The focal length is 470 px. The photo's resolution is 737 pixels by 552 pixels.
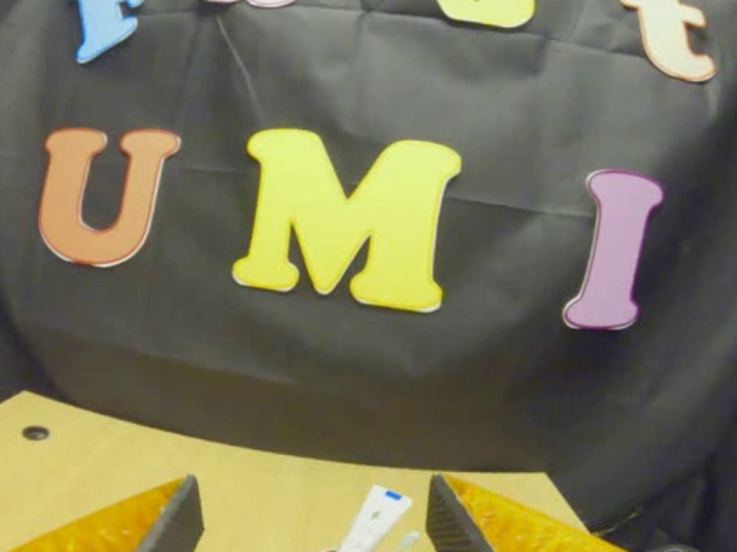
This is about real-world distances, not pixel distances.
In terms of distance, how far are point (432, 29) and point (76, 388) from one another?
3.655 feet

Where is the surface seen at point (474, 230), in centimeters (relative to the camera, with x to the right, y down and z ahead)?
(17.8, -8.6, 74.7)

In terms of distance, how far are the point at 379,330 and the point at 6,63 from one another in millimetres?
1150

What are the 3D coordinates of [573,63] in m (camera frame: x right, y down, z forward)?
(0.411, -0.470, 0.746)

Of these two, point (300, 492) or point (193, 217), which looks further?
point (193, 217)

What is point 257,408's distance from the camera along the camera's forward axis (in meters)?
0.80

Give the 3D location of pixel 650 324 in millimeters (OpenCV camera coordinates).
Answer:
(531, 97, 739)

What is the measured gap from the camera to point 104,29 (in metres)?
0.79

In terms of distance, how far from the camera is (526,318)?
2.421ft

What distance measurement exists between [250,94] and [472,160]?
42.8 cm

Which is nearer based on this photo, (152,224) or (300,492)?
(300,492)

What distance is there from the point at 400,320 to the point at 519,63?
59.1 centimetres

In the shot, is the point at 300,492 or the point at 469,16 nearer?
the point at 300,492

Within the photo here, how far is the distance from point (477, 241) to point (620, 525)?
0.81m

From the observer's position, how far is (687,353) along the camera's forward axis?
0.74 metres

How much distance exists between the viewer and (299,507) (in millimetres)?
631

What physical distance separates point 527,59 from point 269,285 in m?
0.69

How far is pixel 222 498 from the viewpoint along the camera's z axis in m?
0.61

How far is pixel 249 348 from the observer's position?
791 millimetres

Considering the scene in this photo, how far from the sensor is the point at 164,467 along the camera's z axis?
0.66 metres

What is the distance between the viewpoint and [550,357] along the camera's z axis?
0.75 metres
